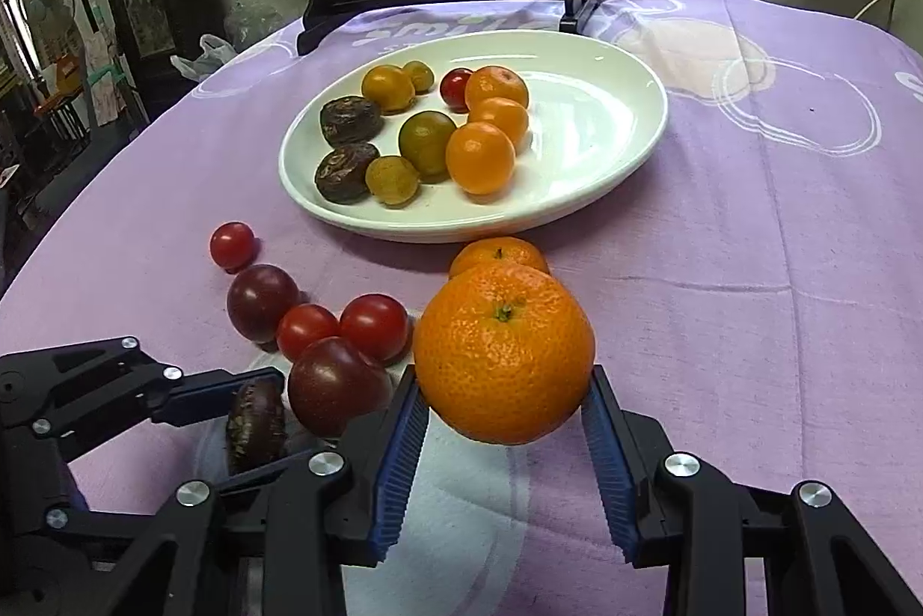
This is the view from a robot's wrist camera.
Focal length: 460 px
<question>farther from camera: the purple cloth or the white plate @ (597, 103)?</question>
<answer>Looks like the white plate.</answer>
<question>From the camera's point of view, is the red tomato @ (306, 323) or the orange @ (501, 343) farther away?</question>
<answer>The red tomato is deeper.</answer>
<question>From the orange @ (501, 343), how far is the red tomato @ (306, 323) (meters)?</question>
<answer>Around 0.13 metres, point to point.</answer>
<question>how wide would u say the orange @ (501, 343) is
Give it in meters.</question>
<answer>I'd put it at 0.04 metres.</answer>
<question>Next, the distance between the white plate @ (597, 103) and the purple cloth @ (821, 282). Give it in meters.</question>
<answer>Approximately 0.19 metres.</answer>
